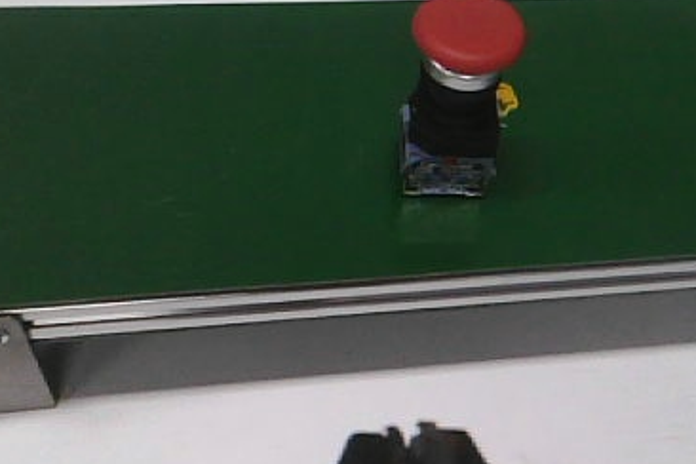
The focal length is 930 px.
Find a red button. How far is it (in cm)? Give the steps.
Pixel: (470, 31)
Edge pixels: (413, 31), (525, 31)
Span in the image = 525 - 413 = 112 px
Physical span ~ 3.8 cm
Distance from the camera = focal length * physical span / span in the image = 930 * 3.8 / 112 = 31.6 cm
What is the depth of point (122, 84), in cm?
37.7
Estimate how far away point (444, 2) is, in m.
0.320
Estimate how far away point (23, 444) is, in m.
0.361
